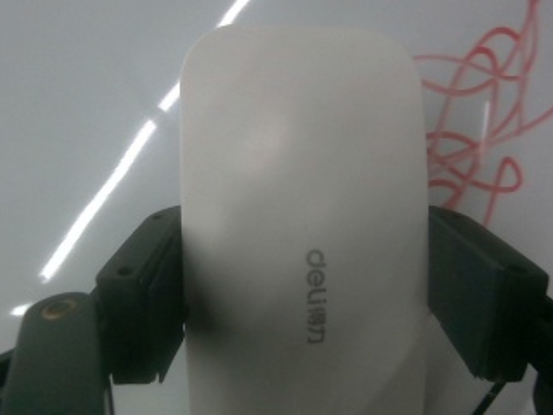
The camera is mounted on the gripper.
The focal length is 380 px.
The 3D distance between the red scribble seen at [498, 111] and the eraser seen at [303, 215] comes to 86 millimetres.
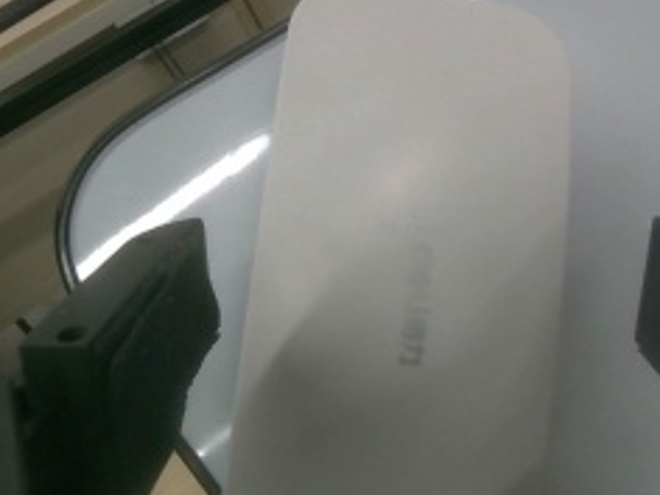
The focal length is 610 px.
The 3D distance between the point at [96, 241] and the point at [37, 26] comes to 1231 millimetres.
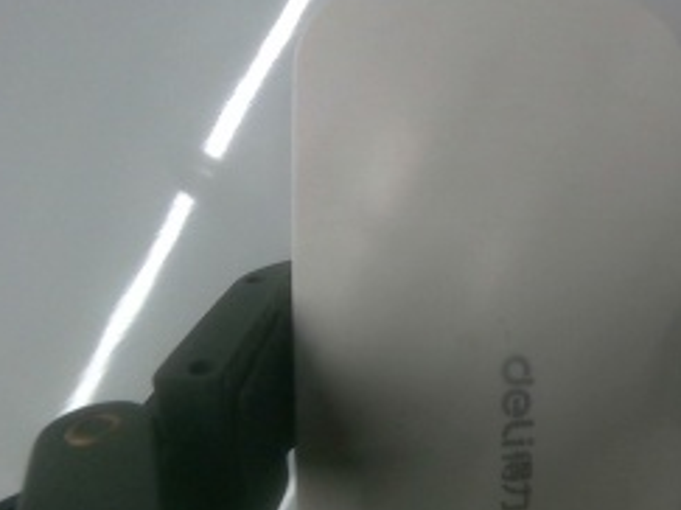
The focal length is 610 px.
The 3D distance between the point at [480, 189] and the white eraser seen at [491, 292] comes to 15 millimetres.
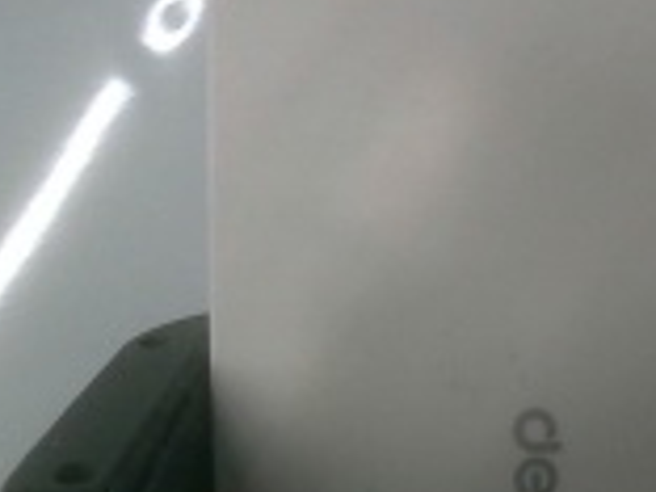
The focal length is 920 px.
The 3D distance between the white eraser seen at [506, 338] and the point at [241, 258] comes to 26 millimetres.
